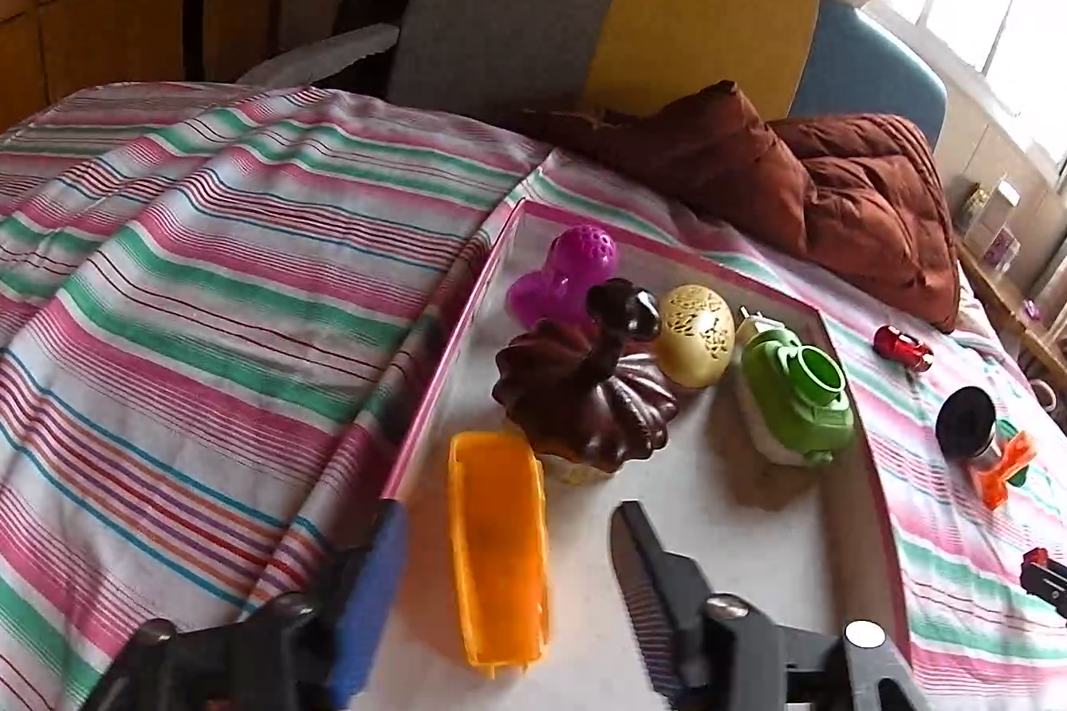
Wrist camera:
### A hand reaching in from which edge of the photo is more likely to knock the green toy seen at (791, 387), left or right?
Right

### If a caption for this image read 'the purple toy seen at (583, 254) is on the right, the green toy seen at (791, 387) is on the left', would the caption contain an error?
Yes

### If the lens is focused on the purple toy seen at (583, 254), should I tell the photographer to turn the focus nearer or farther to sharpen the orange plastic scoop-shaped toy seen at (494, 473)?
Nearer

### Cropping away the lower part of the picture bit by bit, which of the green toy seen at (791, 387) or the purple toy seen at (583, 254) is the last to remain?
The purple toy

